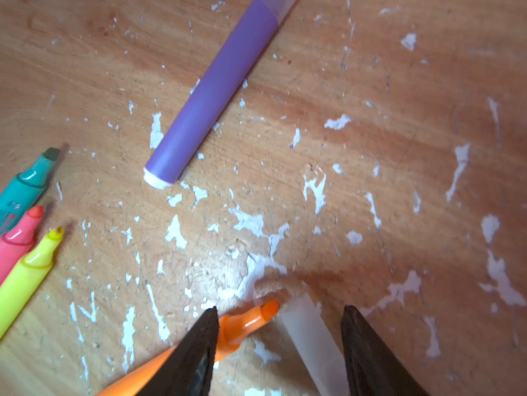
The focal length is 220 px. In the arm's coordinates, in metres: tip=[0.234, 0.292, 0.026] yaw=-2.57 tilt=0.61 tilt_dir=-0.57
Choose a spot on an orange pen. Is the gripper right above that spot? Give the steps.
Orange pen: pixel (241, 326)
Where the gripper would land: (284, 308)
Offset right in the picture ≈ -0.016 m
Offset up in the picture ≈ -0.005 m
Picture right, in the arm's axes = (cos(yaw), sin(yaw)) = (cos(-2.57), sin(-2.57)) = (-0.841, -0.541)
Picture up, in the arm's axes = (-sin(yaw), cos(yaw)) = (0.541, -0.841)
Move = offset right × picture right + offset up × picture up = -0.016 × (-0.841, -0.541) + (-0.005) × (0.541, -0.841) = (0.011, 0.013) m
Goal = tip + move = (0.234, 0.292) + (0.011, 0.013) = (0.245, 0.305) m
Length of the move = √(0.011² + 0.013²) = 0.017 m
Lined up (within 0.02 m)? 0.017 < 0.02, so yes
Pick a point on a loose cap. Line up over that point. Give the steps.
Loose cap: pixel (308, 337)
Where the gripper would land: (284, 308)
Offset right in the picture ≈ 0.011 m
Offset up in the picture ≈ -0.012 m
Picture right, in the arm's axes = (cos(yaw), sin(yaw)) = (cos(-2.57), sin(-2.57)) = (-0.841, -0.541)
Picture up, in the arm's axes = (-sin(yaw), cos(yaw)) = (0.541, -0.841)
Move = offset right × picture right + offset up × picture up = 0.011 × (-0.841, -0.541) + (-0.012) × (0.541, -0.841) = (-0.016, 0.004) m
Goal = tip + move = (0.234, 0.292) + (-0.016, 0.004) = (0.218, 0.296) m
Length of the move = √((-0.016)² + 0.004²) = 0.016 m
Lined up before moving (within 0.02 m)? 0.016 < 0.02, so yes
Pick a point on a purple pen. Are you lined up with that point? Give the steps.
Purple pen: pixel (211, 92)
Where the gripper would land: (284, 308)
Offset right in the picture ≈ -0.032 m
Offset up in the picture ≈ 0.096 m
Picture right, in the arm's axes = (cos(yaw), sin(yaw)) = (cos(-2.57), sin(-2.57)) = (-0.841, -0.541)
Picture up, in the arm's axes = (-sin(yaw), cos(yaw)) = (0.541, -0.841)
Move = offset right × picture right + offset up × picture up = -0.032 × (-0.841, -0.541) + 0.096 × (0.541, -0.841) = (0.079, -0.063) m
Goal = tip + move = (0.234, 0.292) + (0.079, -0.063) = (0.313, 0.229) m
Length of the move = √(0.079² + (-0.063)²) = 0.101 m
Lined up (within 0.02 m)? 0.101 ≥ 0.02, so no
